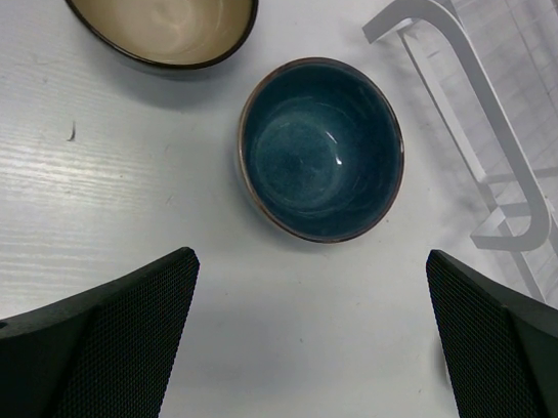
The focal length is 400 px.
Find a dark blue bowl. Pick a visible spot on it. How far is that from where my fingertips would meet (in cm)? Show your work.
Where the fingertips would meet: pixel (310, 256), depth: about 14.9 cm
Dark blue bowl: pixel (322, 150), depth: about 36.4 cm
Ahead = object depth - fingertip depth = 36.4 - 14.9 = 21.5 cm
Right of the fingertips: about 0.2 cm
Down from the fingertips: about -7.1 cm
Distance = sqrt(ahead^2 + right^2 + down^2) = sqrt(21.5^2 + 0.2^2 + (-7.1)^2) = 22.6 cm
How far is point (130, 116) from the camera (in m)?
0.299
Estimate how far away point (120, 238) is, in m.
0.291
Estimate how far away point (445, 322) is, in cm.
12.7
